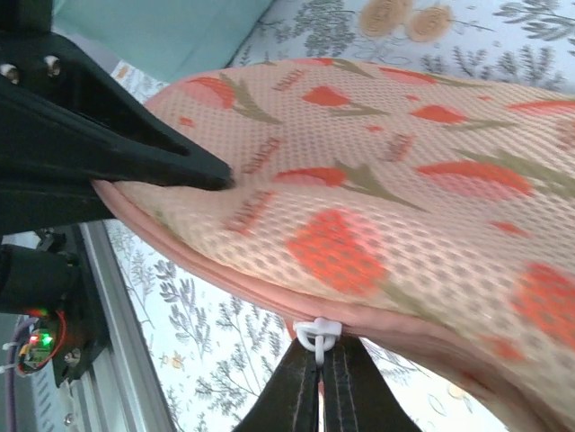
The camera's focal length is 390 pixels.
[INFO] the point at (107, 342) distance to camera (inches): 14.0
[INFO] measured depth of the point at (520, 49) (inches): 8.1
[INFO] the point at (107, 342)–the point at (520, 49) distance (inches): 15.2
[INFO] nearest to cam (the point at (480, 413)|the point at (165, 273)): point at (480, 413)
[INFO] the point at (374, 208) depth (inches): 3.9
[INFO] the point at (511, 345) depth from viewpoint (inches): 2.9
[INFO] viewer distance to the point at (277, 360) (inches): 9.5
